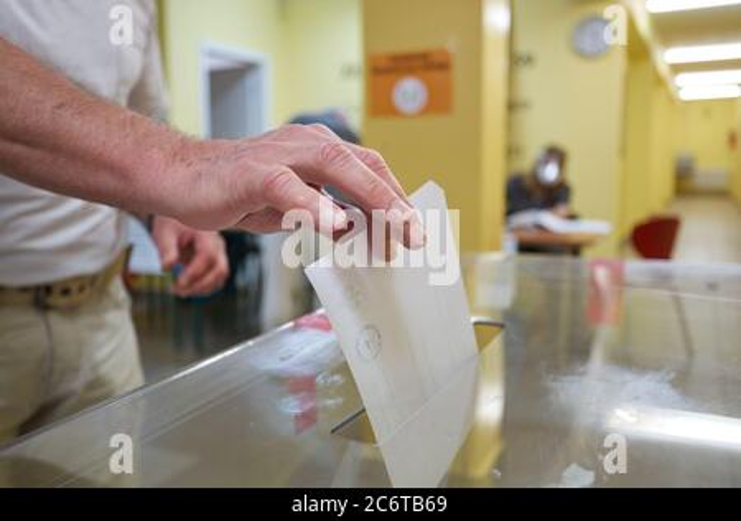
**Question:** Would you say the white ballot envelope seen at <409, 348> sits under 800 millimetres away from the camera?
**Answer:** Yes.

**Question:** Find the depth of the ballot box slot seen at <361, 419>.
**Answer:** About 661 millimetres.

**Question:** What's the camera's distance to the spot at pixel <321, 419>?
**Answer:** About 682 millimetres.

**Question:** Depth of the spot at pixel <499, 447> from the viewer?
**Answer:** About 638 millimetres.

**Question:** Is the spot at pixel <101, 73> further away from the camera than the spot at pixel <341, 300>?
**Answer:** Yes.

